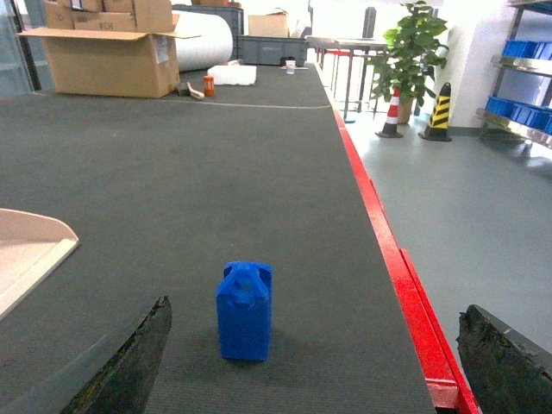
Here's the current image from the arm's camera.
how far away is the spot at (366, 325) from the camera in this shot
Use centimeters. 37
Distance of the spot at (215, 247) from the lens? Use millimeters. 501
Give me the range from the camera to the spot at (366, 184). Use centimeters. 74
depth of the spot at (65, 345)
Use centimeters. 34
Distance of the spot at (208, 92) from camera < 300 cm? yes
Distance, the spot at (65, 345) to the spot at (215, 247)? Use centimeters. 22
